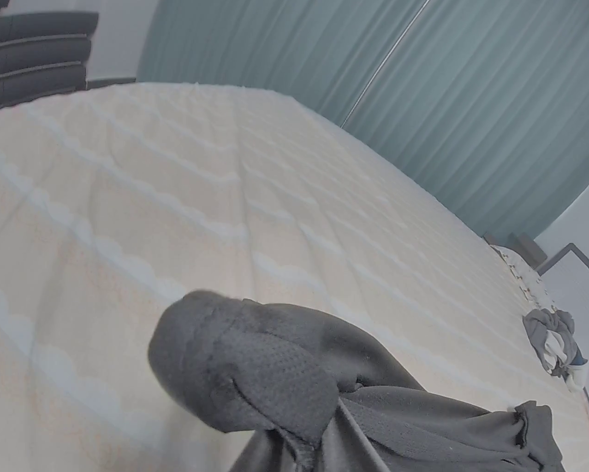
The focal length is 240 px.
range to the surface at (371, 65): 125.5 centimeters
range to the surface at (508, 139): 117.9 centimeters
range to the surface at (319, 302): 19.6 centimeters
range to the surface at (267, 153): 39.4 centimeters
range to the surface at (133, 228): 15.8 centimeters
